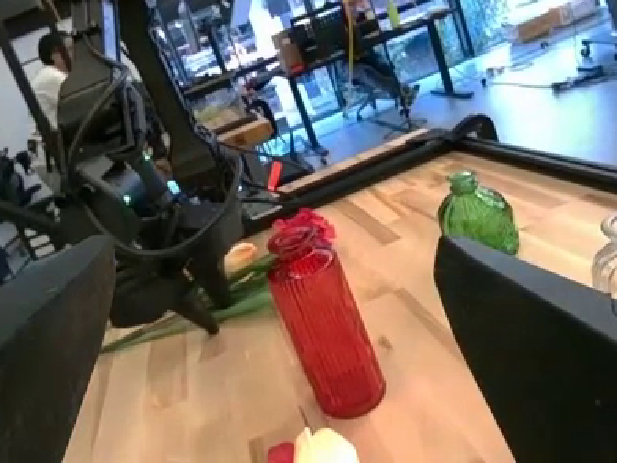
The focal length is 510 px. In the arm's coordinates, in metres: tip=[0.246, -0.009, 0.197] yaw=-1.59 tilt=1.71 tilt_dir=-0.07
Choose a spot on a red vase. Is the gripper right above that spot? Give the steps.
Red vase: pixel (317, 307)
Where the gripper would land: below the picture
Offset right in the picture ≈ -0.004 m
Offset up in the picture ≈ 0.209 m
Picture right, in the arm's axes = (cos(yaw), sin(yaw)) = (cos(-1.59), sin(-1.59)) = (-0.019, -1.000)
Picture up, in the arm's axes = (-sin(yaw), cos(yaw)) = (1.000, -0.019)
Move = offset right × picture right + offset up × picture up = -0.004 × (-0.019, -1.000) + 0.209 × (1.000, -0.019) = (0.209, 0.000) m
New position = tip + move = (0.246, -0.009) + (0.209, 0.000) = (0.455, -0.009) m
Length of the move = √(0.209² + 0.000²) = 0.209 m
Lined up (within 0.02 m)? 0.209 ≥ 0.02, so no
